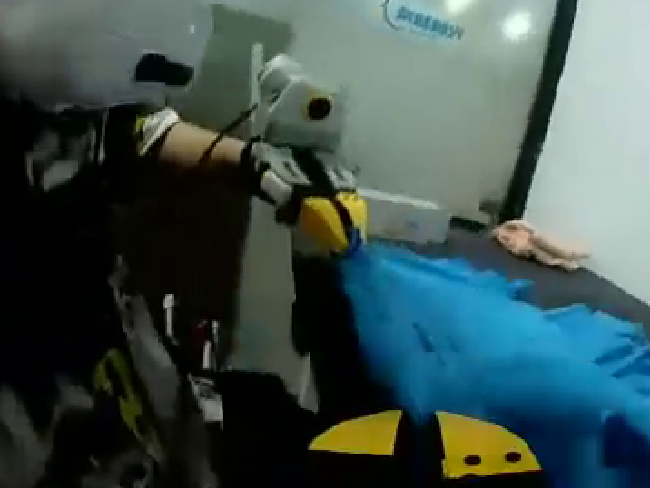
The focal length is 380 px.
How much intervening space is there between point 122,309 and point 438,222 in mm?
549

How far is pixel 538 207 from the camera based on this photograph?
0.988 metres

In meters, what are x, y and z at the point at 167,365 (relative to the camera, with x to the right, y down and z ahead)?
(-0.166, 0.120, 0.355)

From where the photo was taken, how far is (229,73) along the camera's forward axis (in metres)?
0.897

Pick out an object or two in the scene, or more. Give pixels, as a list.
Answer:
- cloth (518,363)

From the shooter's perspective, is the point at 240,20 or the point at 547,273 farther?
the point at 240,20

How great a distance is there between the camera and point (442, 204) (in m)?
1.078

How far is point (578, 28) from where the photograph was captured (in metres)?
0.846

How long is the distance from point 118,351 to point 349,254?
0.675ft

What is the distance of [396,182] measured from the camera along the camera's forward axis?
104.5 centimetres

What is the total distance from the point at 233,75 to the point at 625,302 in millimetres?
1033

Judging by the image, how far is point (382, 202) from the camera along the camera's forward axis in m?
0.632

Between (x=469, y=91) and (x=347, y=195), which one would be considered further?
(x=469, y=91)

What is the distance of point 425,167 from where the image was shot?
40.83 inches

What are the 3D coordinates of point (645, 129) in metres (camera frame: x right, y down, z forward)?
(0.706, -0.267, 0.612)

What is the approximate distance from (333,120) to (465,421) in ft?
0.973

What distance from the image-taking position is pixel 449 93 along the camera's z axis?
38.09 inches

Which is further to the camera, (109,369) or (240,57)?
(240,57)
